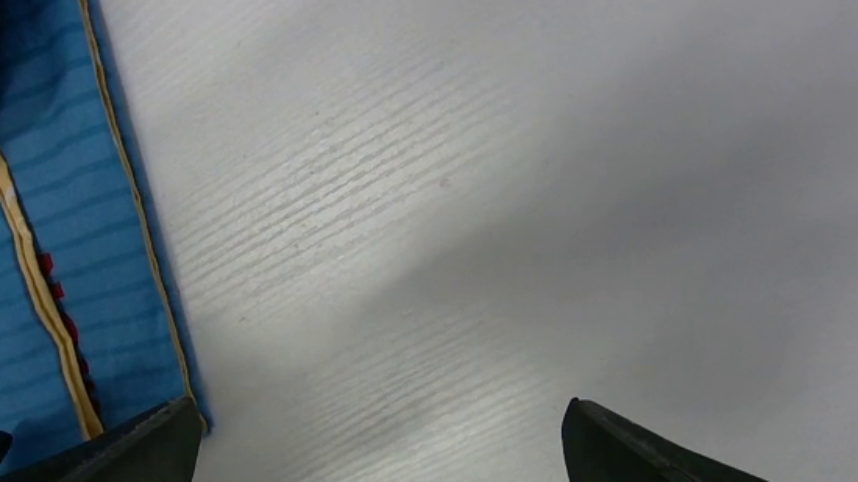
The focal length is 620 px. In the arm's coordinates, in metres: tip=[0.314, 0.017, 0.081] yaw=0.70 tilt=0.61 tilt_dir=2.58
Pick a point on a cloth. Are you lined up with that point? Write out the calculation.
Cloth: at (33, 315)
Spot straight below the gripper: (425, 325)
Error right in the image ≈ -0.162 m
Error up in the image ≈ -0.002 m
Image right, in the arm's axes = (cos(yaw), sin(yaw)) = (cos(0.70), sin(0.70)) = (0.765, 0.644)
Image up, in the arm's axes = (-sin(yaw), cos(yaw)) = (-0.644, 0.765)
Move = error right × image right + error up × image up = -0.162 × (0.765, 0.644) + (-0.002) × (-0.644, 0.765) = (-0.123, -0.106) m
Goal = tip + move = (0.314, 0.017) + (-0.123, -0.106) = (0.191, -0.089) m
Distance to move = √((-0.123)² + (-0.106)²) = 0.162 m
Lined up (within 0.02 m)? 0.162 ≥ 0.02, so no
